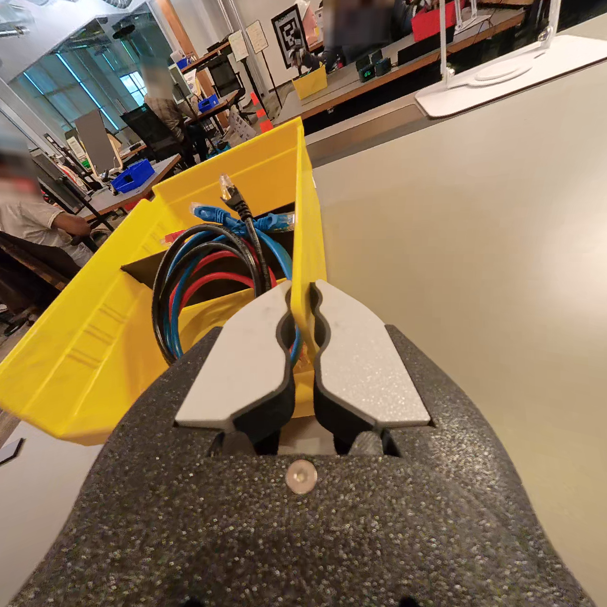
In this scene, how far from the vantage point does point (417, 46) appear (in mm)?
1230

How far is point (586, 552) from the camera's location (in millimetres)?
102

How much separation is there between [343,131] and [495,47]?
1471mm

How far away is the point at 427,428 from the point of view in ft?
0.204

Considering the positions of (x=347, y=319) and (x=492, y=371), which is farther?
(x=492, y=371)

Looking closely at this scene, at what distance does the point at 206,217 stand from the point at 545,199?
0.289m

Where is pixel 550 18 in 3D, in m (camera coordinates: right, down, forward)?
(0.367, -0.422, 0.378)

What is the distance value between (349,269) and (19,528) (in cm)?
35.0

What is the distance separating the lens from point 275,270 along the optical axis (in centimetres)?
24.6

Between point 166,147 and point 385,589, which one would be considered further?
point 166,147

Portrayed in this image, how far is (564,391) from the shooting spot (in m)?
0.137

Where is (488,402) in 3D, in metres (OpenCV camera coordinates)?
(0.106, 0.057, 0.145)

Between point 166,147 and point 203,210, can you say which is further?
point 166,147

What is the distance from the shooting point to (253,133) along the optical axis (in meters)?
3.657

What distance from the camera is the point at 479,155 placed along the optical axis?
0.969ft

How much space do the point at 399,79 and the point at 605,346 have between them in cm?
173.1

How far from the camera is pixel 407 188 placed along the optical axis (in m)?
0.307

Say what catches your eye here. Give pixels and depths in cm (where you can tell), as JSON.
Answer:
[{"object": "yellow plastic bin", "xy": [98, 328], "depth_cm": 22.3}, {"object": "pale grey tabletop", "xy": [460, 262], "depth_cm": 21.2}, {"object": "black-booted clear plug", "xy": [229, 192]}]
